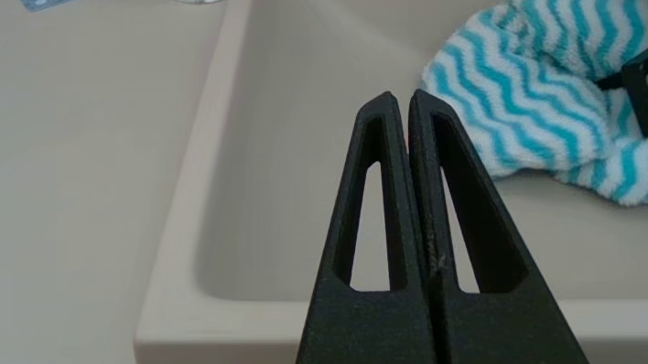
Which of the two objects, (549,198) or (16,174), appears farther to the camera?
(549,198)

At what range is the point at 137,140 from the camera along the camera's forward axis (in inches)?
13.64

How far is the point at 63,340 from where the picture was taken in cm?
26.6

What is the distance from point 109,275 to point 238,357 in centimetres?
11.6

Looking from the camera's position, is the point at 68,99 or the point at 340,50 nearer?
the point at 68,99

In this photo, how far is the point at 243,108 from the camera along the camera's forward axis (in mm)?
284

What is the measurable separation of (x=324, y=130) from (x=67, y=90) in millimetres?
167

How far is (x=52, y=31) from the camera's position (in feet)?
1.40

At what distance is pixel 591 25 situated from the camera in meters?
0.34

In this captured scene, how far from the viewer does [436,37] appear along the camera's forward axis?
1.521ft

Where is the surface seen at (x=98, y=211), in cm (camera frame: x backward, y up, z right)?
(-31.3, -1.5, -11.7)

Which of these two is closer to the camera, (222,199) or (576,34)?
(222,199)

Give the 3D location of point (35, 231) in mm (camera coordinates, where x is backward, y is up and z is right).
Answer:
(-306, -25, -146)

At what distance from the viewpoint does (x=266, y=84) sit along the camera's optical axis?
331 mm

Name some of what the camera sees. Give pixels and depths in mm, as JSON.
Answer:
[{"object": "towel", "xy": [541, 77], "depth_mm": 362}, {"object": "basin", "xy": [332, 30], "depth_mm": 450}]

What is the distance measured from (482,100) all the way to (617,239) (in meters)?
0.12

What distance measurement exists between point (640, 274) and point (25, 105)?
39.3 centimetres

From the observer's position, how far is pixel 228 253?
0.816ft
